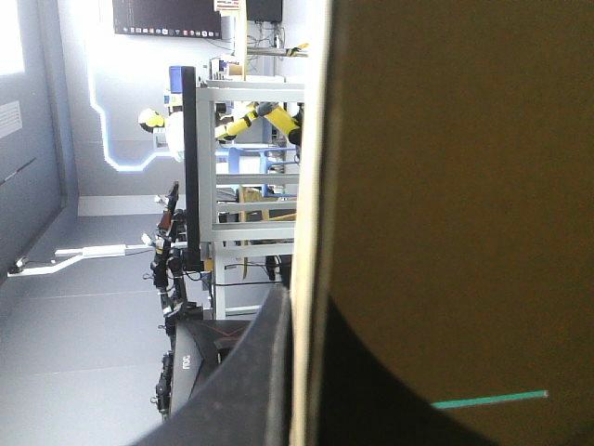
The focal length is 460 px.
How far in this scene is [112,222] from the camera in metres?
5.735

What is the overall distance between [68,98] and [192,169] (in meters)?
4.340

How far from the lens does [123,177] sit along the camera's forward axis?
18.910 feet

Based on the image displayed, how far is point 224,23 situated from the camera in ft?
17.706

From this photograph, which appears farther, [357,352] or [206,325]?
[206,325]

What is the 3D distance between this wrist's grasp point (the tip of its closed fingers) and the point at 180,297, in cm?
215.4

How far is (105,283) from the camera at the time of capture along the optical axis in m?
4.526

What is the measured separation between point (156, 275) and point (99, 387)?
74.59 inches

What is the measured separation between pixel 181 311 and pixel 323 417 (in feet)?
7.347

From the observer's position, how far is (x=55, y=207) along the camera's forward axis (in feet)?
17.877

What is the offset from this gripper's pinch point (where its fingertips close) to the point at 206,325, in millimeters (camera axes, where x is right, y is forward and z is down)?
(-382, 1898, 520)

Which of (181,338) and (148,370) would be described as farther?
(148,370)

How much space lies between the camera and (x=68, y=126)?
5.417m

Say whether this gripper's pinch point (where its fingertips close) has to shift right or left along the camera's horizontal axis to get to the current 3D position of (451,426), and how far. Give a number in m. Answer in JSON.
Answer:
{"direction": "right", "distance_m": 0.019}

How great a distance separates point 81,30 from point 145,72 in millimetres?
773

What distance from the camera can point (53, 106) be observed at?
5.286 metres

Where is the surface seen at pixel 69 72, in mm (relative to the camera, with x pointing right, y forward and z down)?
(-2530, 5236, -1447)

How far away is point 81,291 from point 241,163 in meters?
1.952

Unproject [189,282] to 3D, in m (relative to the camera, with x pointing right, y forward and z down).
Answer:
(-0.533, 2.371, 0.428)

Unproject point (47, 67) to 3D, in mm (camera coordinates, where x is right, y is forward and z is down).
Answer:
(-2724, 5149, -1474)

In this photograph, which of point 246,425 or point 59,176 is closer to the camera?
point 246,425

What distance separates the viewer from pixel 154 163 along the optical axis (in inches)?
226.98

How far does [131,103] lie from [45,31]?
3.699 ft

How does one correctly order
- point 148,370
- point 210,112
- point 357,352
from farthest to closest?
point 148,370, point 210,112, point 357,352

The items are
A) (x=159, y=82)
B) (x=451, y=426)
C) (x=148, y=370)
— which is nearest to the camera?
(x=451, y=426)

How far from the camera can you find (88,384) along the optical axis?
341.8cm

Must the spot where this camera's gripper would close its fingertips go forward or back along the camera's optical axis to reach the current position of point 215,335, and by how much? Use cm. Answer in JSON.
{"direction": "forward", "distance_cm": 177.7}
